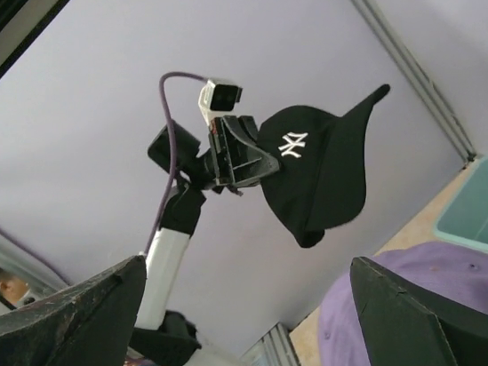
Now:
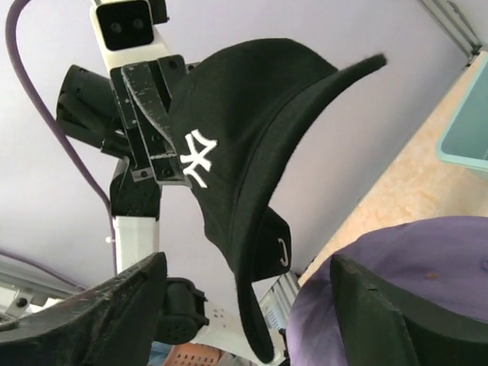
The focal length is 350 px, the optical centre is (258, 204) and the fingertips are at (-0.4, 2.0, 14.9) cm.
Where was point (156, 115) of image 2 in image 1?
[245, 139]
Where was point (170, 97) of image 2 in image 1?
[249, 134]
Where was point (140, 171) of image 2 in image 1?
[221, 178]
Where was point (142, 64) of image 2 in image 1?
[234, 116]
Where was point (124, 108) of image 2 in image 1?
[219, 139]
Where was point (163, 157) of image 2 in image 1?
[245, 165]
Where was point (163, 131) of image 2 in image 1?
[252, 145]
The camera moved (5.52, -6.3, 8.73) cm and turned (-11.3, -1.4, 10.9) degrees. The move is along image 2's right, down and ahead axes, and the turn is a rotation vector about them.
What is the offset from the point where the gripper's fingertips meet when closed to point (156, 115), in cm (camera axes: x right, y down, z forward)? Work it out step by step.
Same point in image 1: (245, 139)
Lens distortion: small
With the camera's turn undone = (245, 139) rotated by (11.3, 1.4, -10.9) degrees = (233, 68)
Shift in x = 233 - 156 = 77 px
Pixels from centre = 233 - 258 = -25 px
Depth = (focal length * move right - pixels from centre * move ahead) / shift = (350 * 5.52 - (-25) * 8.73) / 77 = (1932 - (-218.25)) / 77 = 2150.25 / 77 = 27.9 cm
Right of the camera = (x - centre x) * depth / focal length = (156 - 258) * 27.9 / 350 = -8.1 cm
Down from the camera = (y - centre y) * depth / focal length = (115 - 204) * 27.9 / 350 = -7.1 cm
Offset = (right, down, depth) - fingertips = (-8.1, -7.1, 27.9) - (-0.4, 2.0, 14.9) = (-7.7, -9.1, 13.0) cm
Between the fingers? no
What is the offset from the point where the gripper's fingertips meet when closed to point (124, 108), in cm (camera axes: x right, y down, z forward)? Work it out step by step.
Same point in image 1: (219, 139)
Lens distortion: small
With the camera's turn undone = (219, 139) rotated by (11.3, 1.4, -10.9) degrees = (207, 73)
Shift in x = 207 - 124 = 83 px
Pixels from centre = 207 - 258 = -51 px
Depth = (focal length * move right - pixels from centre * move ahead) / shift = (350 * 5.52 - (-51) * 8.73) / 83 = (1932 - (-445.23)) / 83 = 2377.23 / 83 = 28.6 cm
Right of the camera: about -11.2 cm
Down from the camera: about -7.9 cm
Offset = (right, down, depth) - fingertips = (-11.2, -7.9, 28.6) - (-0.4, 2.0, 14.9) = (-10.8, -9.9, 13.7) cm
Between the fingers? no
